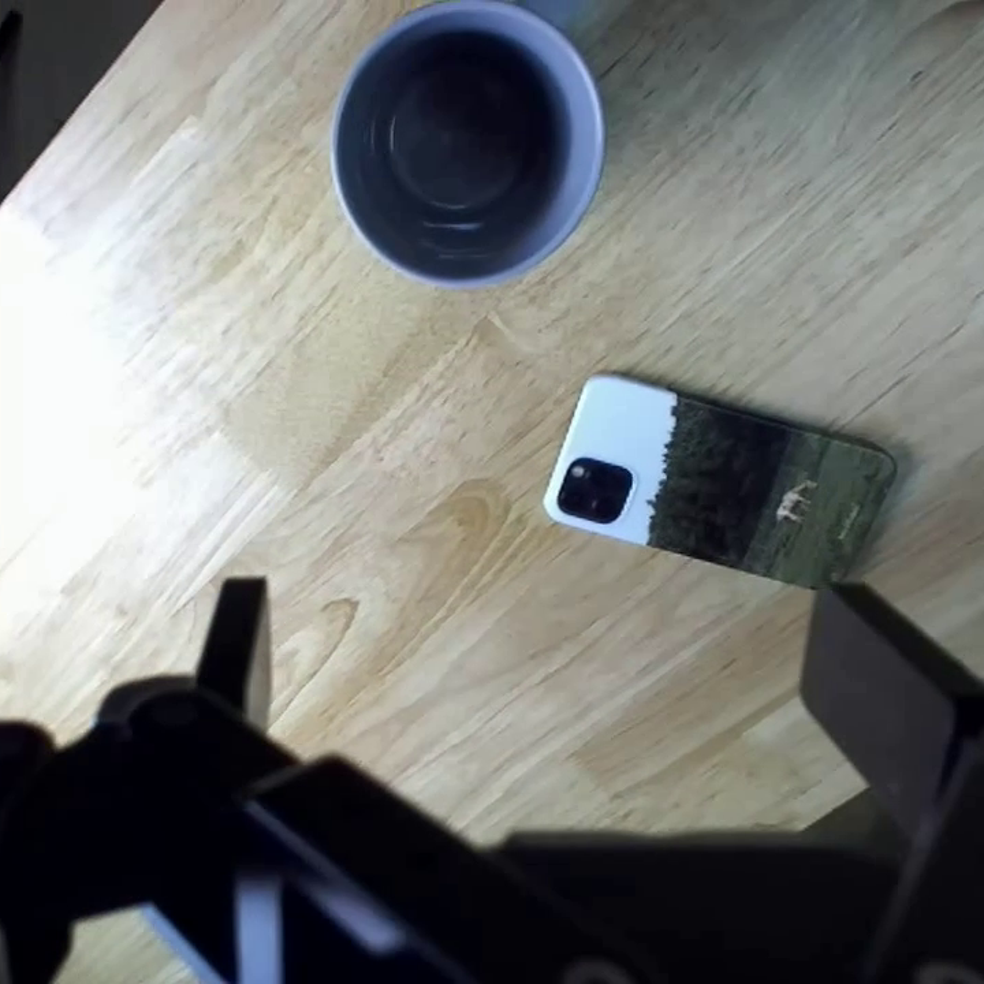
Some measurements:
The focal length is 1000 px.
Query: So how far away from us is the phone in this picture? No need to be exact. Write numbers in words.
Result: four hundred sixty-six millimetres
Query: Find the true width of the phone. No need to be exact. Write numbers in words.
Result: seventy-seven millimetres
Query: How long is it, the phone? No need to be exact. Write numbers in words.
Result: one hundred fifty-four millimetres
Query: Please report the distance between the lens and the open mug. No need to be exact. Write numbers in words.
Result: four hundred twenty-two millimetres
